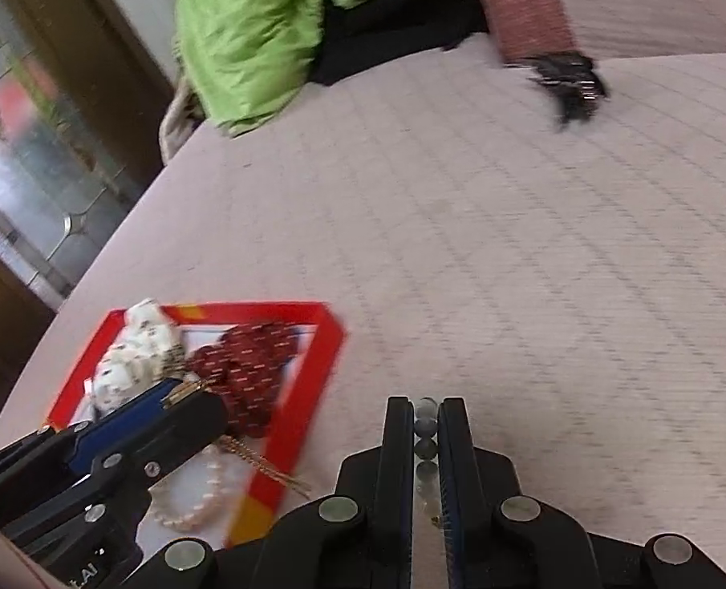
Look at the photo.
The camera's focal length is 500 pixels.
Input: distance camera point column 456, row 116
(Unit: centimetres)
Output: 44.5 centimeters.
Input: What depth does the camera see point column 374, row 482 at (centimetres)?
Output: 9.1 centimeters.
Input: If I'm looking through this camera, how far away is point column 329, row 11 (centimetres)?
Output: 59.3 centimeters.
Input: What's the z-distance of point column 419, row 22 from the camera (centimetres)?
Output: 55.4 centimeters.
